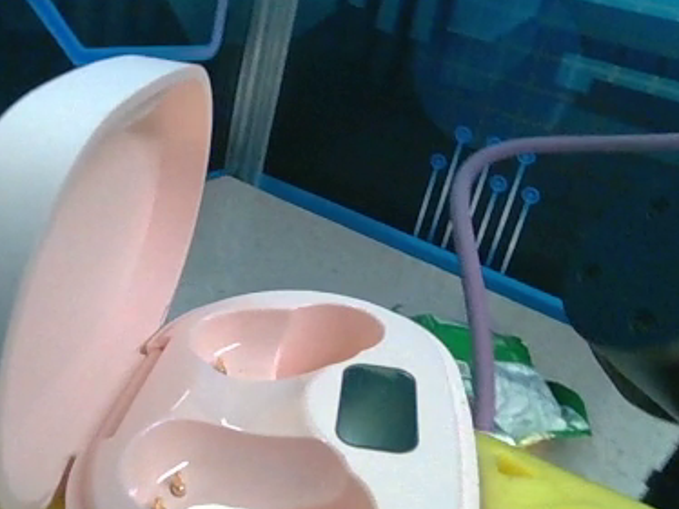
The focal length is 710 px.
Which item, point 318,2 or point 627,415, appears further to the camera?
point 318,2

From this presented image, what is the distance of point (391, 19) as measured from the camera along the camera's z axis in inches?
31.97

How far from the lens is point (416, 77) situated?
0.82m

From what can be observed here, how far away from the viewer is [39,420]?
65mm

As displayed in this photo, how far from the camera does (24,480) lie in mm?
59

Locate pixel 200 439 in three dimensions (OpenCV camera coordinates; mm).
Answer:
(-14, 19, 73)

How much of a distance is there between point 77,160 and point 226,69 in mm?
850

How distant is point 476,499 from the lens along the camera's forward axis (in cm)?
6.8

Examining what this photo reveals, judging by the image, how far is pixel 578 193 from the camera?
76.4 centimetres

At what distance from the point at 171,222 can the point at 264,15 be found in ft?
2.69

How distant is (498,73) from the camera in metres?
0.77

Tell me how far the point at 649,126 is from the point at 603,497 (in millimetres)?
715

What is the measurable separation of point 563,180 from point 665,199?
57.0 cm

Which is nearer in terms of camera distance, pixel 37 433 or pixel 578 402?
pixel 37 433

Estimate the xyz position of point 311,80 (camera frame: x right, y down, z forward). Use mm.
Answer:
(-36, -218, 882)

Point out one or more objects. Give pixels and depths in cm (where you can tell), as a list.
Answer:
- lid (53,293)
- open pink charging case (287,502): 6.9 cm

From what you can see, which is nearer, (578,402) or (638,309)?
(638,309)

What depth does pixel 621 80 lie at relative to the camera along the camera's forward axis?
2.351 feet
